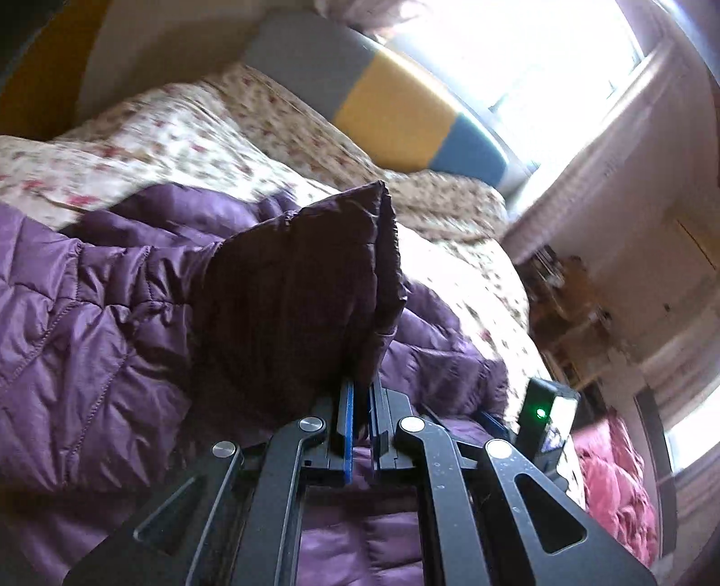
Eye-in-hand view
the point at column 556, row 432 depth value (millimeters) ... 152
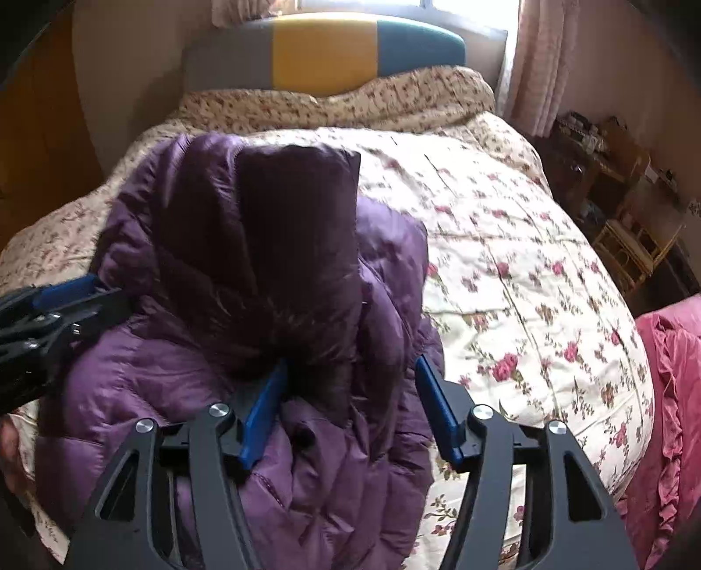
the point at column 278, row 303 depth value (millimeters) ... 100
